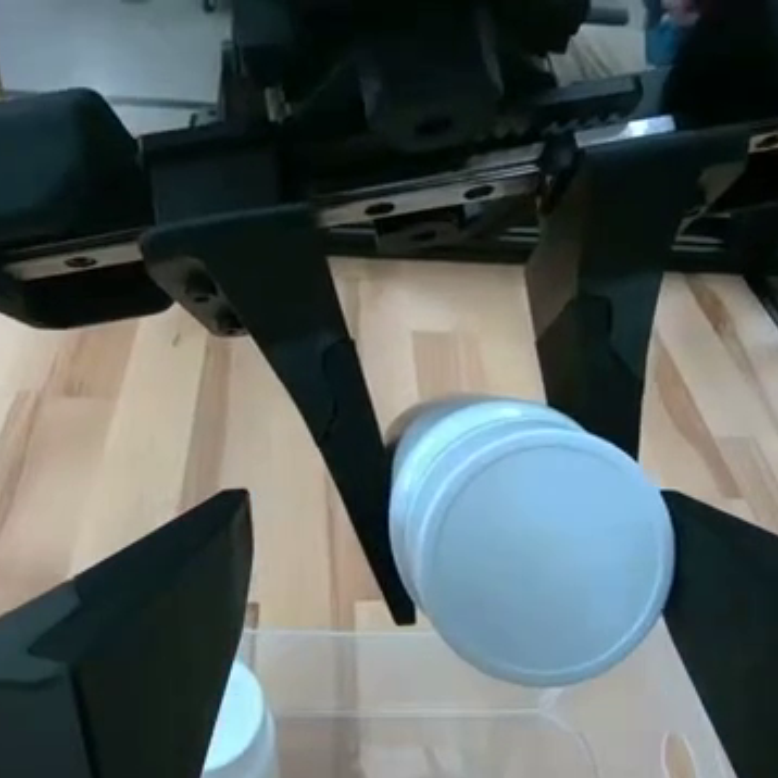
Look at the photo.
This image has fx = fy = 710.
need width of the white cap located at column 540, row 563
[centimetres] A rough figure will do. Number only.
Answer: 4
Could you estimate how far the white cap located at column 540, row 563 is from the camera? [centimetres] A rough figure will do. Number only.
Answer: 10
